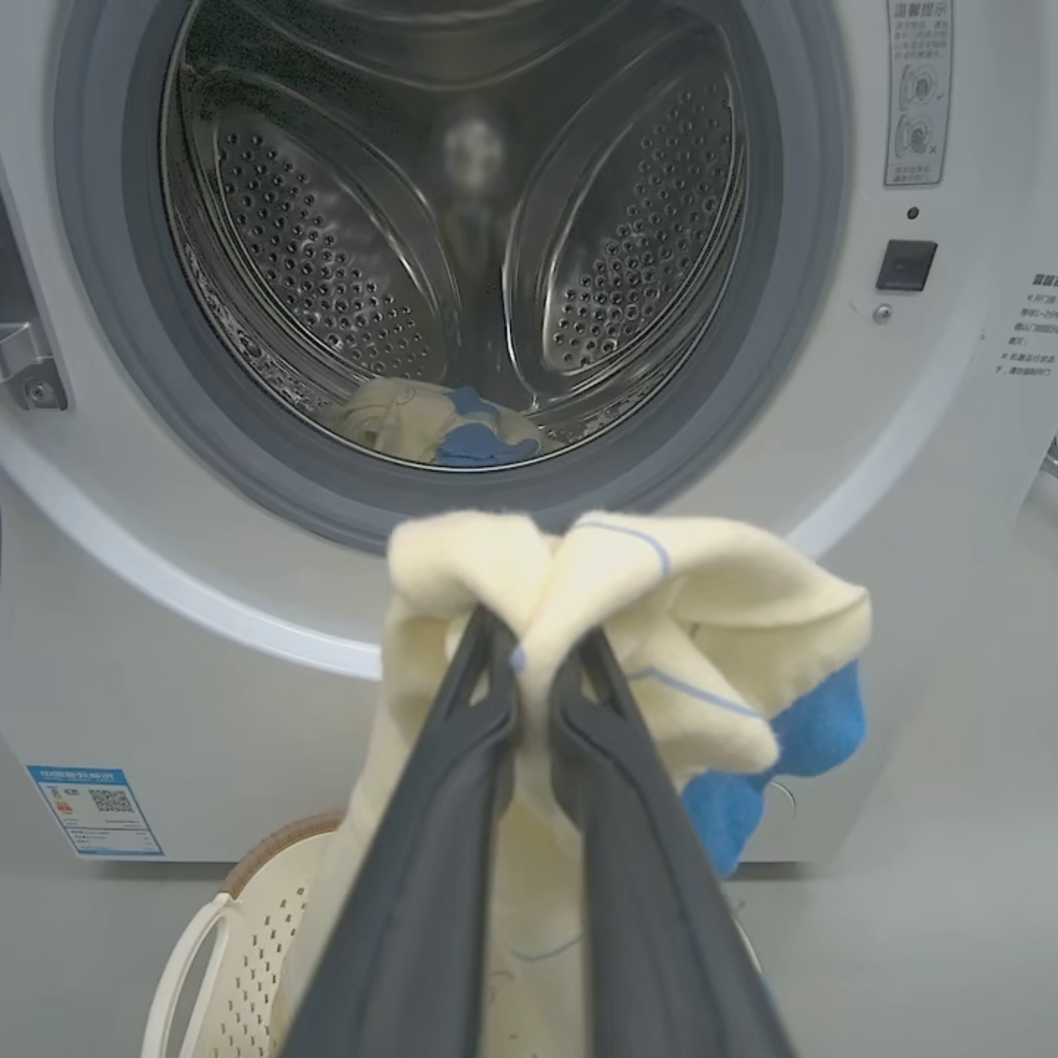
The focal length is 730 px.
How big is the cloth at 425,423 along its longest side?
Options: 2.5 centimeters | 11.9 centimeters | 5.5 centimeters | 1.2 centimeters
11.9 centimeters

